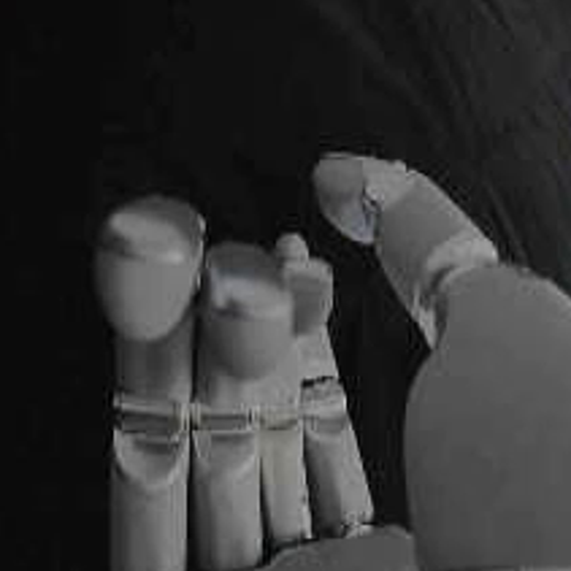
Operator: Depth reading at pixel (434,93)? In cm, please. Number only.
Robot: 84.6
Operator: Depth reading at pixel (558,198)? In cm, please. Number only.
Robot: 111.5
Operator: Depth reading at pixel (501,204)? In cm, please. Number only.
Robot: 92.3
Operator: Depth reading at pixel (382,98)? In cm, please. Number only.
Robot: 76.4
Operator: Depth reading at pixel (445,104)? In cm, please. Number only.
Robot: 86.2
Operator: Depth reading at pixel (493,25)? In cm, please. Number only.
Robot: 105.2
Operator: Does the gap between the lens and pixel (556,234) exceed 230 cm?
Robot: no
